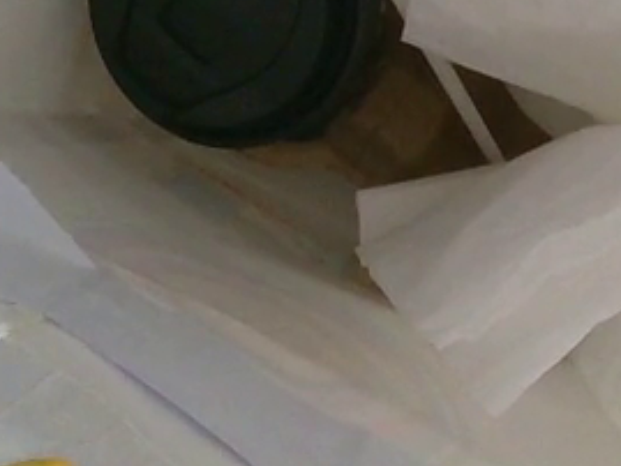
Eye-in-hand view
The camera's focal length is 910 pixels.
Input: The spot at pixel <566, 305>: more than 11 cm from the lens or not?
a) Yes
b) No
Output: a
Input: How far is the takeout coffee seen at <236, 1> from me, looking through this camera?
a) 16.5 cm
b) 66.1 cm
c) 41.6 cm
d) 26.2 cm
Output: d
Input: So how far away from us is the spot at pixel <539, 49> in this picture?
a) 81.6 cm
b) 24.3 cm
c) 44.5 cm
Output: b
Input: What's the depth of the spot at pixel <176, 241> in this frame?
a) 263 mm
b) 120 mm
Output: a
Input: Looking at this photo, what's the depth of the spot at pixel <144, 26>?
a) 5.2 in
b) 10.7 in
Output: b
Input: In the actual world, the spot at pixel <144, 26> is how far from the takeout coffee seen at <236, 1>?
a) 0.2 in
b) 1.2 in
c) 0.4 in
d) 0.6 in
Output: b
